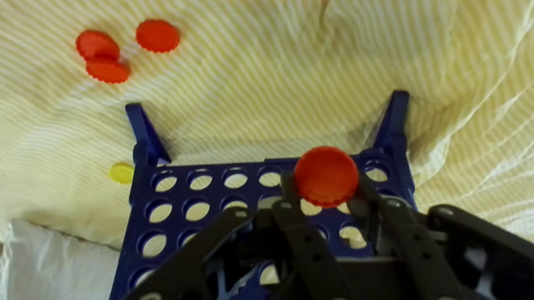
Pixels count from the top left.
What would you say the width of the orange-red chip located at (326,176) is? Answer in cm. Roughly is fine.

3 cm

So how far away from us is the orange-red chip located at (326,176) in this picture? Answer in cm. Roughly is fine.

15 cm

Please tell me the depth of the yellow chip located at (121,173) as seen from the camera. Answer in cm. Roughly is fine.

37 cm

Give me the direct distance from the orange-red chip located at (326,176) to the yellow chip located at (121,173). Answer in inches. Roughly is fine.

12 in

